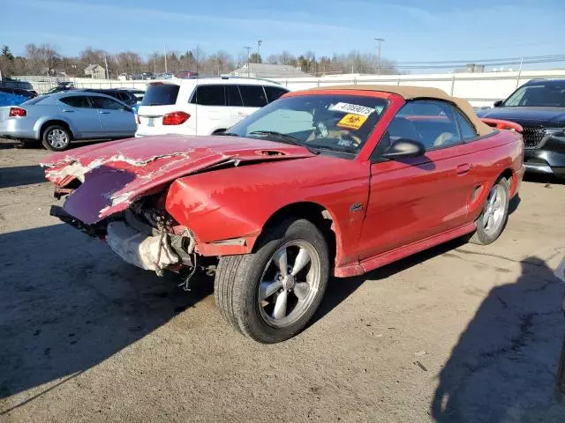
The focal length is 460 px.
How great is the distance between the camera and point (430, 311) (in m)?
3.62

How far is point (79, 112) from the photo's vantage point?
12.3 m

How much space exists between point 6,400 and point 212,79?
7506 millimetres

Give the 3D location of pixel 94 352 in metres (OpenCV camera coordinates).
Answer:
(-1.21, 0.91, 2.94)

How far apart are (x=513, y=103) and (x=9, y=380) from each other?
395 inches

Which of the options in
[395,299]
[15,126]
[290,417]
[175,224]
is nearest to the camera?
[290,417]

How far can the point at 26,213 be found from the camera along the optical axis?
584 cm

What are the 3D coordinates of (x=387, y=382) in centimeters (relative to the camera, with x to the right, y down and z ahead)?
(64, 103, 274)

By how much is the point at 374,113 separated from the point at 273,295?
5.55 ft

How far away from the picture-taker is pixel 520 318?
3.53 metres

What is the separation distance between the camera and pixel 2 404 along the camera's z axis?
245 cm

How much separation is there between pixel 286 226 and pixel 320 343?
2.86 feet

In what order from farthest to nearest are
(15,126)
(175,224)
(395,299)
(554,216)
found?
(15,126), (554,216), (395,299), (175,224)

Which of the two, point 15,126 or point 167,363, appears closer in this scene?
point 167,363

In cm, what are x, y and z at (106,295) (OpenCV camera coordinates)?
(-142, 68, 367)

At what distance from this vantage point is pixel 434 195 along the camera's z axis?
12.9ft

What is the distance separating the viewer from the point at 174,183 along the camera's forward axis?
273 cm

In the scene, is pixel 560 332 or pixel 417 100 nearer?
pixel 560 332

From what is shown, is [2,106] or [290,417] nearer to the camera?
[290,417]

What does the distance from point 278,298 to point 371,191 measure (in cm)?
103

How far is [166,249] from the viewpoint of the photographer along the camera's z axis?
293 centimetres

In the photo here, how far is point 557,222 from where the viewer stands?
6066mm

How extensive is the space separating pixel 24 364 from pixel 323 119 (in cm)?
284
